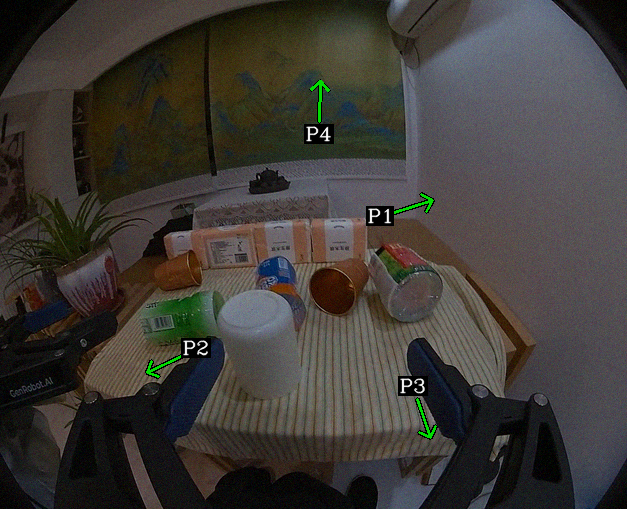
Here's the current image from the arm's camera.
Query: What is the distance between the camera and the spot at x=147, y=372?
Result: That's 24.3 cm.
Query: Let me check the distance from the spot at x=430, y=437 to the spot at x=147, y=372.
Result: It comes to 34.8 cm.
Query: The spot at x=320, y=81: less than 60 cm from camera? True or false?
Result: false
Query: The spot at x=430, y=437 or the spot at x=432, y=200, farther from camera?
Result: The spot at x=432, y=200 is farther.
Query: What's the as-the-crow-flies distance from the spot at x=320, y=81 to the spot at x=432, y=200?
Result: Estimated: 118.0 cm.
